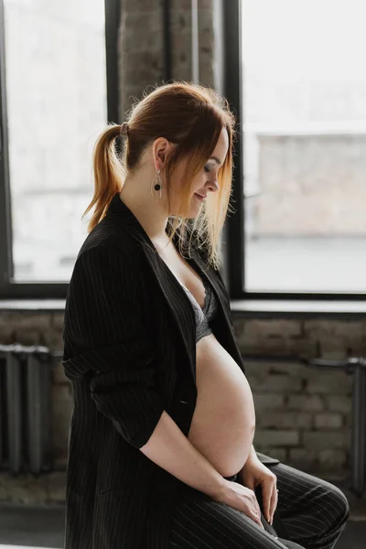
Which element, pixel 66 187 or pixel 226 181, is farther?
pixel 66 187

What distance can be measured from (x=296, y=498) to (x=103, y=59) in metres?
2.25

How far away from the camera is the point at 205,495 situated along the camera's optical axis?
4.64ft

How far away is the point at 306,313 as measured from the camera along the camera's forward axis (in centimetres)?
300

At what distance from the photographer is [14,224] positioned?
11.3ft

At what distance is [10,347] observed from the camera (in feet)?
10.3

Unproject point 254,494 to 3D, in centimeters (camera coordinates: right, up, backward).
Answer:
(16, -48, -155)

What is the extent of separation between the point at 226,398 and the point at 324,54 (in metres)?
2.10

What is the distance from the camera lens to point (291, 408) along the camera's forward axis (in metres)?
3.09

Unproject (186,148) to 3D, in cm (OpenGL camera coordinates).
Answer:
(1, 26, -145)

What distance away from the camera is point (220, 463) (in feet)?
4.97

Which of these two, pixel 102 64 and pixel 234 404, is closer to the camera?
pixel 234 404

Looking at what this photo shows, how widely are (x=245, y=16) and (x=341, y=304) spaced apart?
4.44 feet

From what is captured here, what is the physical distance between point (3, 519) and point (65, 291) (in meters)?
1.05

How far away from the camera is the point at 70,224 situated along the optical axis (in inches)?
134

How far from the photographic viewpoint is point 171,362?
140 cm

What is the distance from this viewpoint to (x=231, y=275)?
3.29 m

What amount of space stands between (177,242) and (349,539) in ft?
5.43

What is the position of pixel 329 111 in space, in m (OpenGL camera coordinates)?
(0.66, 0.73, -3.17)

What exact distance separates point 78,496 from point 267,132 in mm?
2173
